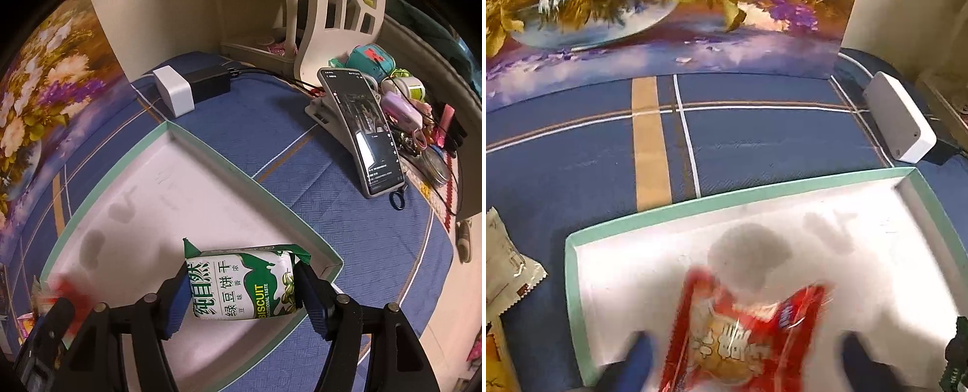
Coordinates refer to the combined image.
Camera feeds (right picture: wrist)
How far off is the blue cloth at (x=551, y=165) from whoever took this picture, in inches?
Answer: 9in or so.
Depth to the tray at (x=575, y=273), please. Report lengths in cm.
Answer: The camera is 15cm from the tray at (x=575, y=273).
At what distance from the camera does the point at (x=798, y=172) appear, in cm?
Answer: Roughly 25cm from the viewpoint.
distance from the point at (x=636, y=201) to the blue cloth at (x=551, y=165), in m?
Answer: roughly 0.09m
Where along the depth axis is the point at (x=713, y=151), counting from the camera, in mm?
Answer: I'd estimate 251mm.
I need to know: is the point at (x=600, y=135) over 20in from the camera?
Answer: No.
